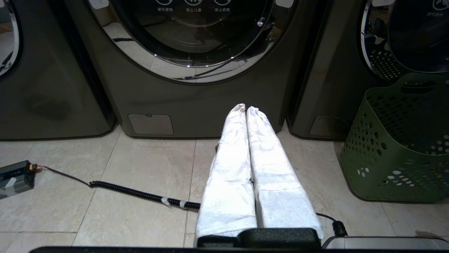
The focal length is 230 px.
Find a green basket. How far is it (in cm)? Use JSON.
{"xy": [395, 156], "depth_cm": 58.9}
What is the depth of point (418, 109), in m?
0.77
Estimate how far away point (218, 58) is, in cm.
69.4
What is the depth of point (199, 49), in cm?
67.8
